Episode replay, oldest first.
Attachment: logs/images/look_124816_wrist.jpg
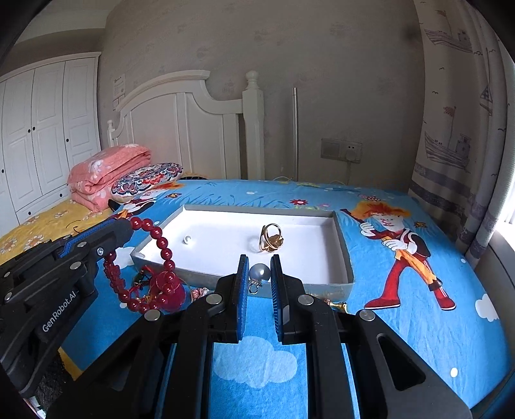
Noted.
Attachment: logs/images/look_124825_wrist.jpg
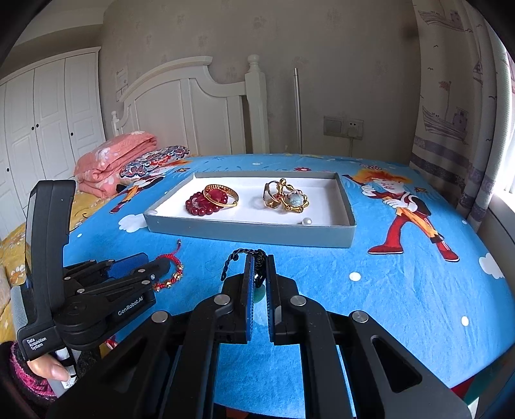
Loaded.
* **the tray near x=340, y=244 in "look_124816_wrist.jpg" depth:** 26.3 centimeters
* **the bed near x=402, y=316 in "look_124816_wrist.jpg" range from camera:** 16.3 centimeters
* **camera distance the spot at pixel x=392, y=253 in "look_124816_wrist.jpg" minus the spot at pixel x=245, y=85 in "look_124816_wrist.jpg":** -54.8 centimeters
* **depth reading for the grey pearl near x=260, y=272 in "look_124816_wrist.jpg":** 11.9 centimeters
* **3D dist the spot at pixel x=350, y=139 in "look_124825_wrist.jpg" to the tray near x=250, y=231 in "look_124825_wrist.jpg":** 75.5 centimeters
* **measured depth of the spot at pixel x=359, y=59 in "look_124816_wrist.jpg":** 55.6 centimeters
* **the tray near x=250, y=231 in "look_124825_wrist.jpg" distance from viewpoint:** 23.2 centimeters
